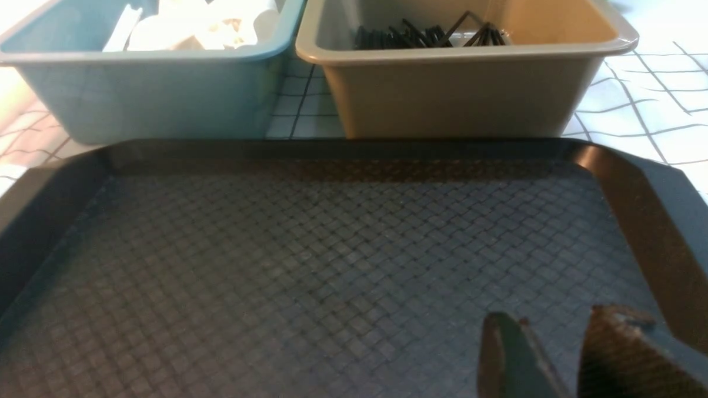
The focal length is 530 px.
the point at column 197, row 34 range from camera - 497 millimetres
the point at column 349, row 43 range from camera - 571 millimetres
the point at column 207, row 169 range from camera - 425 millimetres
